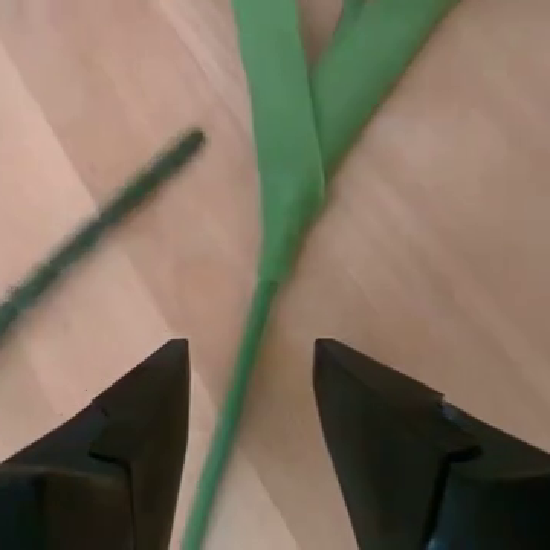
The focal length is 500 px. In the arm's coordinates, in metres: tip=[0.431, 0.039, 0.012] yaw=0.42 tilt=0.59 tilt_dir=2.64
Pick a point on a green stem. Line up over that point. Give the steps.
Green stem: at (254, 330)
Going straight down, the gripper lands at: (277, 362)
Error right in the picture ≈ -0.005 m
Error up in the picture ≈ 0.008 m
Picture right, in the arm's axes = (cos(yaw), sin(yaw)) = (cos(0.42), sin(0.42)) = (0.913, 0.408)
Picture up, in the arm's axes = (-sin(yaw), cos(yaw)) = (-0.408, 0.913)
Move = error right × picture right + error up × picture up = -0.005 × (0.913, 0.408) + 0.008 × (-0.408, 0.913) = (-0.008, 0.005) m
Goal = tip + move = (0.431, 0.039) + (-0.008, 0.005) = (0.423, 0.044) m
Length of the move = √((-0.008)² + 0.005²) = 0.009 m
Lined up before the move (within 0.02 m)? 0.009 < 0.02, so yes
